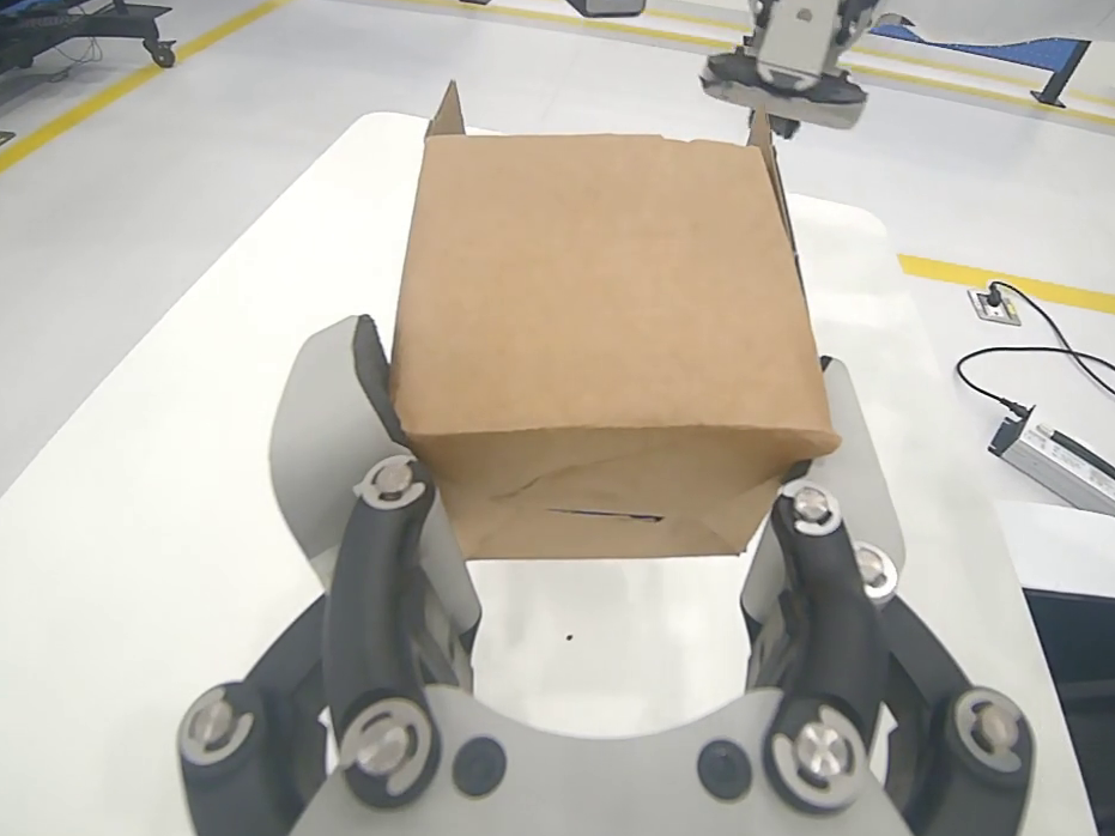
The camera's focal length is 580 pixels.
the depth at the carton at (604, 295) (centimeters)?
~11.0 cm
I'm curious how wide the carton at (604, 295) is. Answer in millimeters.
~78 mm
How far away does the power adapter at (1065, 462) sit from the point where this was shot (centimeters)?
~110.7 cm
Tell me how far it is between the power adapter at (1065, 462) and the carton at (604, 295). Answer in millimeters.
~1371 mm
